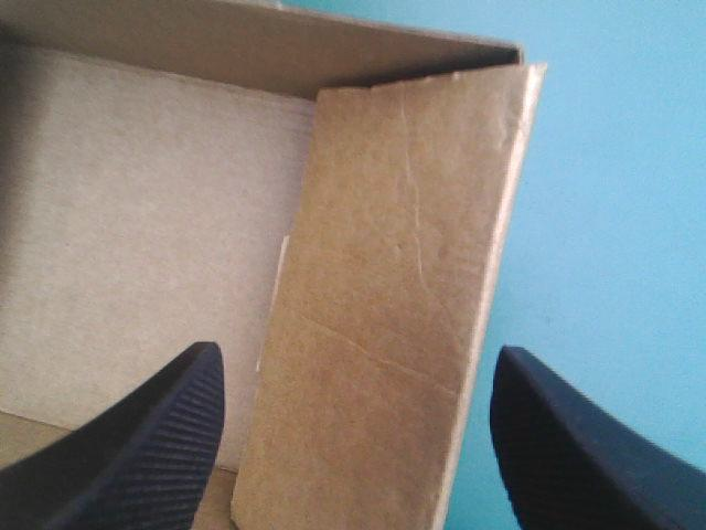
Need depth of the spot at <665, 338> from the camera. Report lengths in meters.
Approximately 0.238 m.
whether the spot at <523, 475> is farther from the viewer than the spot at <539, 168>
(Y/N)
N
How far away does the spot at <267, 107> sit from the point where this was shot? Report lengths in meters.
Approximately 0.250 m.
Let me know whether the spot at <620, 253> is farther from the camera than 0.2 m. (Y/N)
Y
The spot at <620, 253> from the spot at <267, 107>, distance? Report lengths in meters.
About 0.170 m, straight-line.
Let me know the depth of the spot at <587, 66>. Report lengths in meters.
Roughly 0.238 m from the viewpoint.
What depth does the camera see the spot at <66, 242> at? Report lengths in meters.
Looks like 0.260 m.
